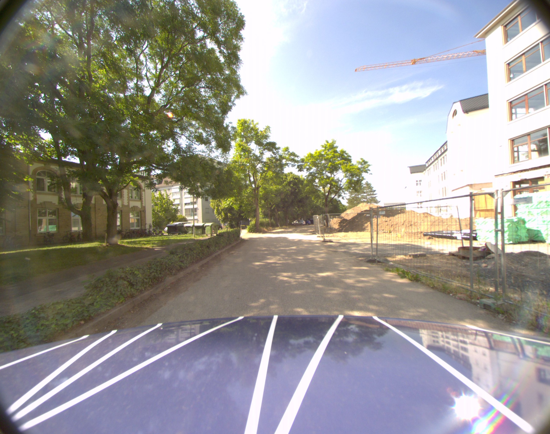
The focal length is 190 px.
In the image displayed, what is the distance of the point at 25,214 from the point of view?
16.0 meters

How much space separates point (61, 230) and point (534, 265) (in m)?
29.5

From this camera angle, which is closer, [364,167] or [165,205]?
[364,167]

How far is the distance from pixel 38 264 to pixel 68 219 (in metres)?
15.7

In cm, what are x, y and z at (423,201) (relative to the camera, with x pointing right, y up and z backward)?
(5232, 643, -6855)

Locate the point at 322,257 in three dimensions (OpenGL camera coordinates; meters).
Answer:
(2.10, -1.75, -8.74)

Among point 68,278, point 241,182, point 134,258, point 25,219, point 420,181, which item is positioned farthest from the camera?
point 420,181

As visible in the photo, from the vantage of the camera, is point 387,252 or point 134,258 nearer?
point 134,258

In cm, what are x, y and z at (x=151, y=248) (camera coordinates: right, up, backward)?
(-723, -172, -1118)

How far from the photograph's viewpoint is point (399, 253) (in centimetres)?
914

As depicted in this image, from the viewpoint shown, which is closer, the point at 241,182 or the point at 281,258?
the point at 281,258

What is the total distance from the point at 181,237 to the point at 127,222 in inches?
399

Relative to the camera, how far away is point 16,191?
11387 millimetres

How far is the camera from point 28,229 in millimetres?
16207

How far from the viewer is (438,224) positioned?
15.5 m

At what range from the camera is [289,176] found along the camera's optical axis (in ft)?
121

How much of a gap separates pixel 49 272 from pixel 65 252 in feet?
19.6

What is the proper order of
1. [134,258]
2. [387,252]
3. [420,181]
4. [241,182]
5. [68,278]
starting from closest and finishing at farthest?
[68,278]
[134,258]
[387,252]
[241,182]
[420,181]

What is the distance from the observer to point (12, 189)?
36.0 feet

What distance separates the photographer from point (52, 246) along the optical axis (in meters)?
14.2

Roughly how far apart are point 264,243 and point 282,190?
12.2 metres

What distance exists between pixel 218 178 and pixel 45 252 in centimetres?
1126

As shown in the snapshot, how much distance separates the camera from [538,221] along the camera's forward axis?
10.2m
